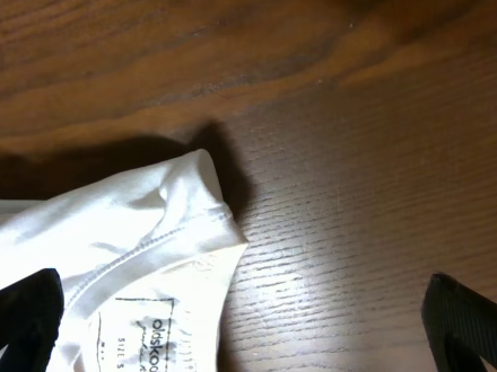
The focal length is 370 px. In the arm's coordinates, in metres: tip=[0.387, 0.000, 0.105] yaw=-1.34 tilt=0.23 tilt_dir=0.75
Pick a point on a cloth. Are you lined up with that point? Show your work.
Cloth: at (137, 236)
Spot straight below the gripper: (267, 182)
Gap right in the picture ≈ -0.062 m
Gap up in the picture ≈ -0.019 m
Picture right, in the arm's axes = (cos(yaw), sin(yaw)) = (cos(-1.34), sin(-1.34)) = (0.229, -0.973)
Picture up, in the arm's axes = (-sin(yaw), cos(yaw)) = (0.973, 0.229)
Move = gap right × picture right + gap up × picture up = -0.062 × (0.229, -0.973) + (-0.019) × (0.973, 0.229) = (-0.033, 0.056) m
Target = tip + move = (0.387, 0.000) + (-0.033, 0.056) = (0.354, 0.056) m
Distance to move = √((-0.033)² + 0.056²) = 0.065 m
Lined up (within 0.02 m)? 0.065 ≥ 0.02, so no
